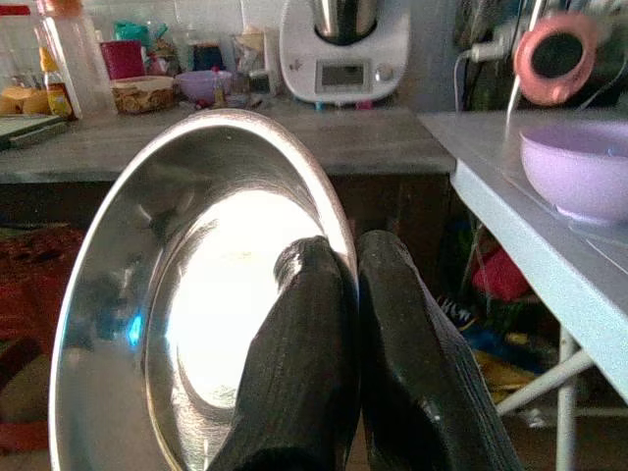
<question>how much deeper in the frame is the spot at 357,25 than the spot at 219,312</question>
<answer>The depth of the spot at 357,25 exceeds that of the spot at 219,312 by 66.9 cm.</answer>
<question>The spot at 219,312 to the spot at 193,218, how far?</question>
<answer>The distance from the spot at 219,312 to the spot at 193,218 is 4.3 cm.</answer>
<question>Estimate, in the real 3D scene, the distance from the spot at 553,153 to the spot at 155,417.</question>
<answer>In the real scene, the spot at 553,153 and the spot at 155,417 are separated by 31.1 cm, point to point.</answer>
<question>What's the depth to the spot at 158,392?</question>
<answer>Measured from the camera, the spot at 158,392 is 17.0 cm away.</answer>
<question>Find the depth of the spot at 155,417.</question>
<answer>Judging by eye, the spot at 155,417 is 16.6 cm from the camera.</answer>
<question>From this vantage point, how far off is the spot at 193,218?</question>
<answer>Relative to the camera, the spot at 193,218 sits at a depth of 17.4 cm.</answer>
